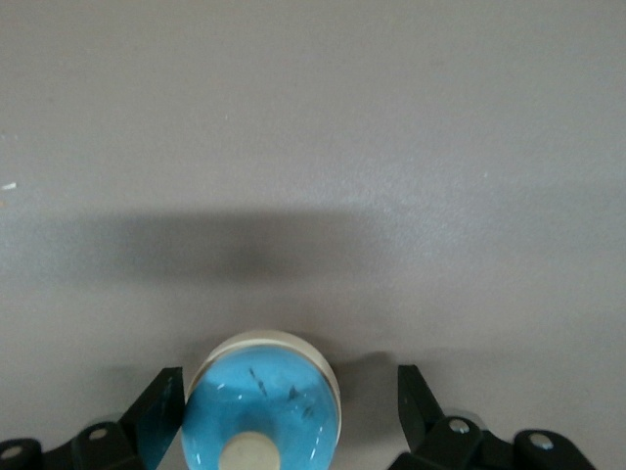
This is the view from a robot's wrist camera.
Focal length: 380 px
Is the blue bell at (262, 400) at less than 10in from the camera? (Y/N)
Y

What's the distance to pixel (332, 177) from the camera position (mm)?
159mm

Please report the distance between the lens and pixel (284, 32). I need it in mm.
158mm

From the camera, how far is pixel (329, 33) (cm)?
15.8cm

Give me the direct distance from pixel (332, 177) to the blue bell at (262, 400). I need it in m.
0.090m

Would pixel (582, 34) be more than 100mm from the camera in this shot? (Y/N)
Y

